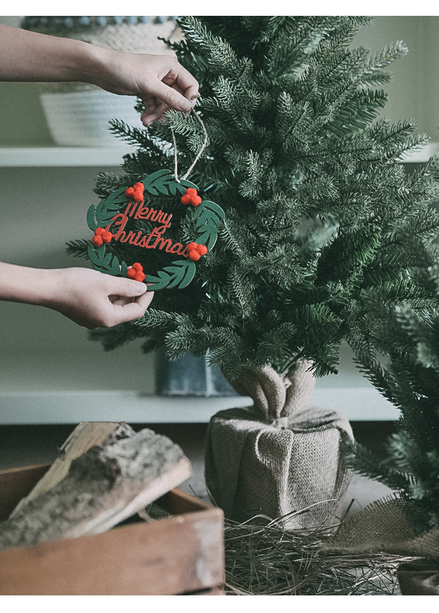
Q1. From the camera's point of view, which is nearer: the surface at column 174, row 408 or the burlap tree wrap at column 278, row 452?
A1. the burlap tree wrap at column 278, row 452

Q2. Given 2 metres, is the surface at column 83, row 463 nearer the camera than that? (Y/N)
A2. Y

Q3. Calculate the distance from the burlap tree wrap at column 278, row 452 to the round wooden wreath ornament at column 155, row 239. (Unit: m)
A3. 0.337 metres

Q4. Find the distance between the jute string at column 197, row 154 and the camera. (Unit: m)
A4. 1.093 metres

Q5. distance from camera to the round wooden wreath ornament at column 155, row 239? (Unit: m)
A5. 1.072 metres

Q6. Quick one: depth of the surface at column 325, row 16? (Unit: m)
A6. 1.107 metres

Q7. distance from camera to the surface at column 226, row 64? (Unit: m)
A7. 1.070 metres

